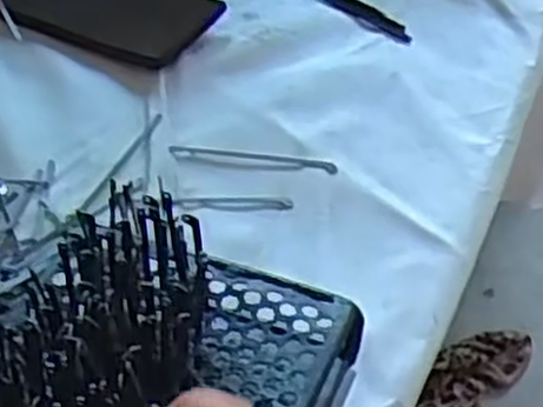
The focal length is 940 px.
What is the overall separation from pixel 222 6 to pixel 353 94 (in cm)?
13.5

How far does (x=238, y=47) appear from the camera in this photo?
0.721 meters

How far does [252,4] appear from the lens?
29.78 inches

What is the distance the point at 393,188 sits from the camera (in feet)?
2.014

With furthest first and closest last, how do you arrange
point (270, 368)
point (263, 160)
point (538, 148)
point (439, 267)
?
point (538, 148), point (263, 160), point (439, 267), point (270, 368)

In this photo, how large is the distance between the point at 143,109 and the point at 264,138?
9.0 centimetres

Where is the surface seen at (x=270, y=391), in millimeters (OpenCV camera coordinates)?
(0, 80, 396)

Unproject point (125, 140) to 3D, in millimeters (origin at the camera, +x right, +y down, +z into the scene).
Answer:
(-100, -43, 646)

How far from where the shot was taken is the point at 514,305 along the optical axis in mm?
1253

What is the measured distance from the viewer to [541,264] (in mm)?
1308

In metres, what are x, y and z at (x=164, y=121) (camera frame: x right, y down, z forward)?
(-0.074, -0.056, 0.656)

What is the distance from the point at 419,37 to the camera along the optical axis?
734 mm

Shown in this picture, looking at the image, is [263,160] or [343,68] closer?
[263,160]

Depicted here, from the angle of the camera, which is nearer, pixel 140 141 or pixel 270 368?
pixel 270 368

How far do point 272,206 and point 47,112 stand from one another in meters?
0.176

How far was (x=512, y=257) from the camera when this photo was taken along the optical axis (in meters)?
1.319

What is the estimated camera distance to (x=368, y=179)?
2.023 ft

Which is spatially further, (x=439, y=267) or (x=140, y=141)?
(x=140, y=141)

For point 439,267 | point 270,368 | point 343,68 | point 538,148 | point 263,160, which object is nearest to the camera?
point 270,368

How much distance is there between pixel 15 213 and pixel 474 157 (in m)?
0.303

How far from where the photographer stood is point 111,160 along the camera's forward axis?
0.629m

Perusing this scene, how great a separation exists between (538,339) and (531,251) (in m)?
0.161

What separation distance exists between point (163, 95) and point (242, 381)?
0.317 meters
